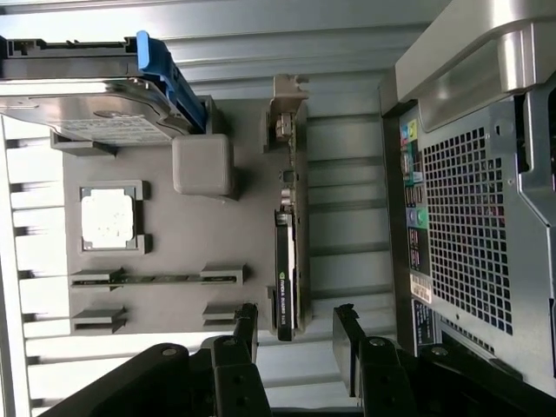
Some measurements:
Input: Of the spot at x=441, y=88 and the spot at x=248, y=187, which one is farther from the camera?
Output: The spot at x=248, y=187.
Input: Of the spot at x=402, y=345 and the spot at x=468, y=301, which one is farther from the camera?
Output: The spot at x=402, y=345.
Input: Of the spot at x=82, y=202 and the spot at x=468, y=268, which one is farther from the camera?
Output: The spot at x=82, y=202.
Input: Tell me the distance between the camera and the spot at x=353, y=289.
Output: ~31.4 cm.
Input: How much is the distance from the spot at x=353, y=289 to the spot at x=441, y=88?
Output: ~18.2 cm.
